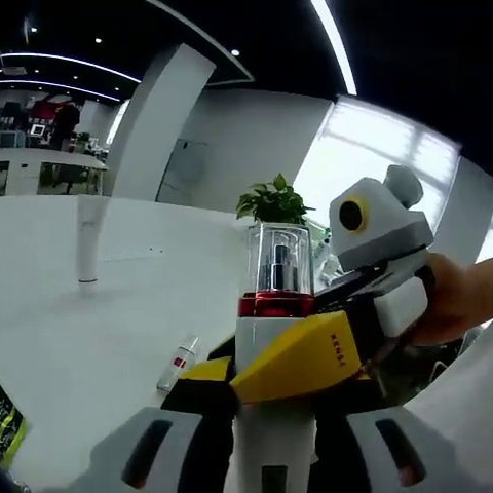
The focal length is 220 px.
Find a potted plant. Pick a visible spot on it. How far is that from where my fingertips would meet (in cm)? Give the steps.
Where the fingertips would meet: pixel (265, 344), depth: about 12.4 cm
Potted plant: pixel (274, 202), depth: about 101.0 cm
Ahead = object depth - fingertip depth = 101.0 - 12.4 = 88.6 cm
Right of the fingertips: about 2.7 cm
Down from the fingertips: about -32.7 cm
Distance = sqrt(ahead^2 + right^2 + down^2) = sqrt(88.6^2 + 2.7^2 + (-32.7)^2) = 94.5 cm
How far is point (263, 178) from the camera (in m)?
2.585
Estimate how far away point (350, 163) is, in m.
2.189
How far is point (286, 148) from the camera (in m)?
2.440
